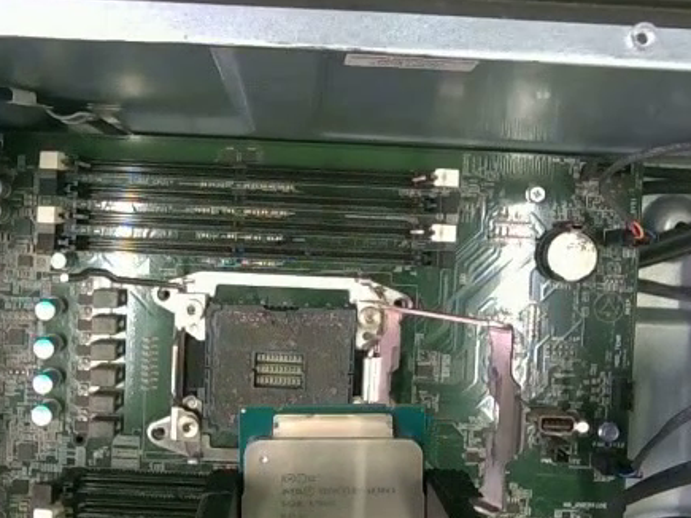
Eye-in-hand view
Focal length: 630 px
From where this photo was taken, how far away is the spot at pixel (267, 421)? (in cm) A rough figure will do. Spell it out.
Fifteen centimetres
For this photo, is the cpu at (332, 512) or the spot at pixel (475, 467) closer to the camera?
The cpu at (332, 512)
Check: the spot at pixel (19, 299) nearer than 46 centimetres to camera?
Yes
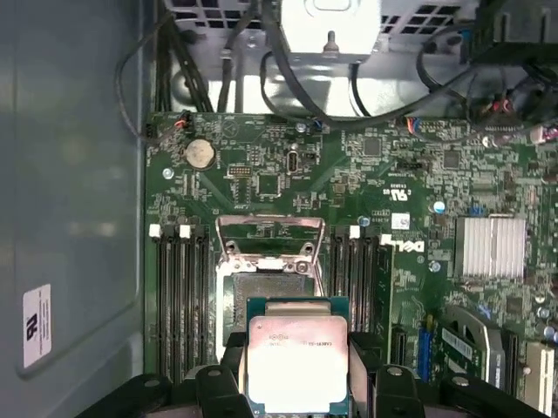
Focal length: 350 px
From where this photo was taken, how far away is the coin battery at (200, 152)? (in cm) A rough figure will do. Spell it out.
Twenty-four centimetres
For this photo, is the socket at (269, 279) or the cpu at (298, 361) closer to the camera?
The cpu
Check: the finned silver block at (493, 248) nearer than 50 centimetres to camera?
Yes
